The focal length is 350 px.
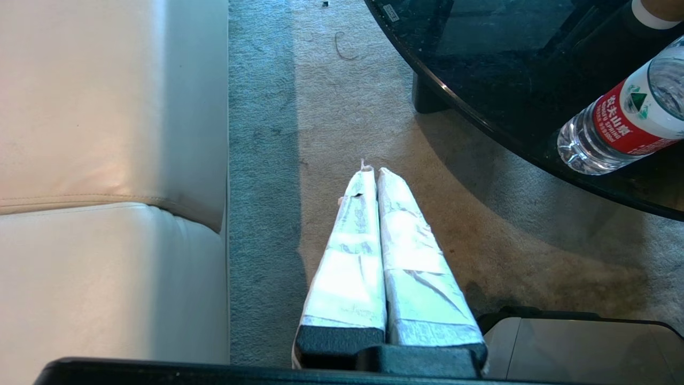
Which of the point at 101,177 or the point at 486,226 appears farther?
the point at 486,226

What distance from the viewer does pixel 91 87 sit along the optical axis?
38.8 cm

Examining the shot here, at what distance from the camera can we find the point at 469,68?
0.380 metres

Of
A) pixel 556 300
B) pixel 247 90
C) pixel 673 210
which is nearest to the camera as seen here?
pixel 673 210

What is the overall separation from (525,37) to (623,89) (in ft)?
0.549

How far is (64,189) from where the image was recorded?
0.364 m

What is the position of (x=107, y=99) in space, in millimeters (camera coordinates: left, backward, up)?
(265, -387, 112)

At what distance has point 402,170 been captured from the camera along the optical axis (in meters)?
0.799

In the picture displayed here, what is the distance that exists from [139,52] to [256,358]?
58.1cm

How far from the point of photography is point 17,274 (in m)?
0.332

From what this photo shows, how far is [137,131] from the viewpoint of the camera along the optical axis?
1.263ft

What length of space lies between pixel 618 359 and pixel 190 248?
1.930 feet

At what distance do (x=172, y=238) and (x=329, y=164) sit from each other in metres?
0.465

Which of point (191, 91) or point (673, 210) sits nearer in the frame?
point (673, 210)

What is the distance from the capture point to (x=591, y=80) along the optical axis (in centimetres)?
37.6

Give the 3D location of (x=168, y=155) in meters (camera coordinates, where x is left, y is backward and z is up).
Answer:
(0.202, -0.400, 0.050)

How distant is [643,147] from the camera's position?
0.875 ft

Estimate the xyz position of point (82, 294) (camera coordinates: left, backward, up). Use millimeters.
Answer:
(249, -328, -91)

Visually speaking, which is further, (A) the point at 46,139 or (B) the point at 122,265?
(A) the point at 46,139

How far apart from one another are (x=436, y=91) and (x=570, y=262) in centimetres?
58.7

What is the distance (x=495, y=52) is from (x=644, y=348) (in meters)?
0.448

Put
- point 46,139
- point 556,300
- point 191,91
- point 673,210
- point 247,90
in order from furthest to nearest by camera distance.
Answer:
1. point 247,90
2. point 556,300
3. point 191,91
4. point 46,139
5. point 673,210

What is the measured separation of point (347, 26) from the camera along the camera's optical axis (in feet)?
2.997
